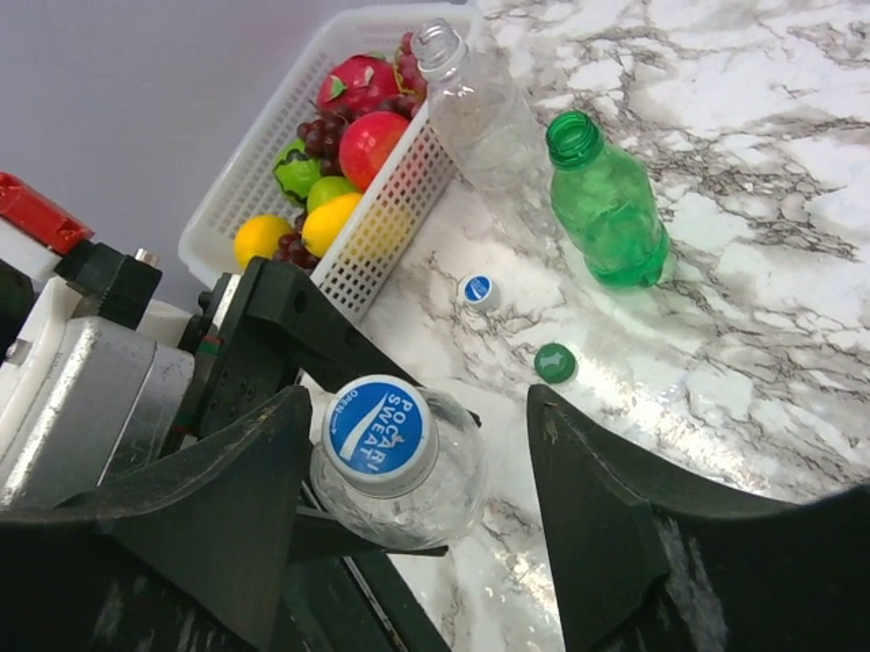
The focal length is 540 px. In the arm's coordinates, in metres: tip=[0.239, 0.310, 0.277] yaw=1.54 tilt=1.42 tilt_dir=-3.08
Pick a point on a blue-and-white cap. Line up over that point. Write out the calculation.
Blue-and-white cap: pixel (378, 431)
Spot straight below the gripper: (416, 399)
Gap right in the image: about -0.006 m
Gap up in the image: about -0.011 m
Image right, in the arm's axes = (cos(yaw), sin(yaw)) = (cos(1.54), sin(1.54)) = (0.031, 1.000)
Image up, in the arm's axes = (-sin(yaw), cos(yaw)) = (-1.000, 0.031)
Move = gap right * image right + gap up * image up = -0.006 * (0.031, 1.000) + (-0.011) * (-1.000, 0.031) = (0.011, -0.006) m
New position = tip + move = (0.239, 0.310) + (0.011, -0.006) = (0.250, 0.304) m
Distance to move = sqrt(0.011^2 + (-0.006)^2) = 0.013 m
Lined up already (within 0.02 m)? 0.013 < 0.02, so yes
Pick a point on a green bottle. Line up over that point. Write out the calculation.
Green bottle: pixel (600, 189)
Spot straight below the gripper: (416, 399)
Gap right in the image: about 0.043 m
Gap up in the image: about 0.170 m
Image right, in the arm's axes = (cos(yaw), sin(yaw)) = (cos(1.54), sin(1.54)) = (0.031, 1.000)
Image up, in the arm's axes = (-sin(yaw), cos(yaw)) = (-1.000, 0.031)
Move = gap right * image right + gap up * image up = 0.043 * (0.031, 1.000) + 0.170 * (-1.000, 0.031) = (-0.169, 0.048) m
New position = tip + move = (0.239, 0.310) + (-0.169, 0.048) = (0.070, 0.358) m
Distance to move = sqrt((-0.169)^2 + 0.048^2) = 0.176 m
Lined up already (within 0.02 m)? 0.176 >= 0.02, so no
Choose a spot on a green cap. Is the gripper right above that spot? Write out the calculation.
Green cap: pixel (553, 360)
Spot straight below the gripper: (416, 399)
Gap right in the image: about -0.031 m (measured in the arm's xy plane; from this camera angle, the point appears right of the landing spot)
Gap up in the image: about 0.125 m
Image right, in the arm's axes = (cos(yaw), sin(yaw)) = (cos(1.54), sin(1.54)) = (0.031, 1.000)
Image up, in the arm's axes = (-sin(yaw), cos(yaw)) = (-1.000, 0.031)
Move = gap right * image right + gap up * image up = -0.031 * (0.031, 1.000) + 0.125 * (-1.000, 0.031) = (-0.126, -0.027) m
New position = tip + move = (0.239, 0.310) + (-0.126, -0.027) = (0.113, 0.283) m
Distance to move = sqrt((-0.126)^2 + (-0.027)^2) = 0.129 m
Lined up (within 0.02 m)? 0.129 >= 0.02, so no
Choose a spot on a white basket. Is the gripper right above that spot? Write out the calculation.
White basket: pixel (403, 193)
Spot straight below the gripper: (416, 399)
Gap right in the image: about -0.137 m
Gap up in the image: about 0.304 m
Image right, in the arm's axes = (cos(yaw), sin(yaw)) = (cos(1.54), sin(1.54)) = (0.031, 1.000)
Image up, in the arm's axes = (-sin(yaw), cos(yaw)) = (-1.000, 0.031)
Move = gap right * image right + gap up * image up = -0.137 * (0.031, 1.000) + 0.304 * (-1.000, 0.031) = (-0.308, -0.128) m
New position = tip + move = (0.239, 0.310) + (-0.308, -0.128) = (-0.069, 0.182) m
Distance to move = sqrt((-0.308)^2 + (-0.128)^2) = 0.334 m
Lined up (within 0.02 m)? 0.334 >= 0.02, so no
